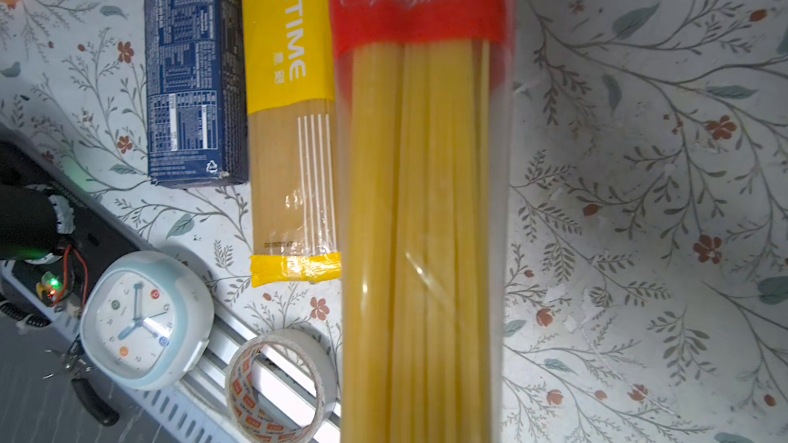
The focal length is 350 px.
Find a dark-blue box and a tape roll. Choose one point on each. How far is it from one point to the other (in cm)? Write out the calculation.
Dark-blue box: at (194, 41), depth: about 26.7 cm
Tape roll: at (276, 435), depth: about 29.4 cm
Difference across the image: about 30.2 cm
Depth difference = 29.4 - 26.7 = 2.7 cm
Total distance = sqrt(difference across the image^2 + depth difference^2) = sqrt(30.2^2 + 2.7^2) = 30.3 cm
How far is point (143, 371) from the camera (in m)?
0.288
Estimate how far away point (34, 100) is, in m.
0.340
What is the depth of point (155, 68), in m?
0.275
